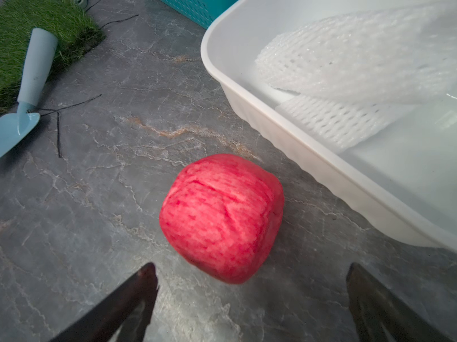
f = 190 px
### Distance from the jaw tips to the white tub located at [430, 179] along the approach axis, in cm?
7 cm

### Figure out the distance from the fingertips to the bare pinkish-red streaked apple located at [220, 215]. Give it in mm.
32 mm

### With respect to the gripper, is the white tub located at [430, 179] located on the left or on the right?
right

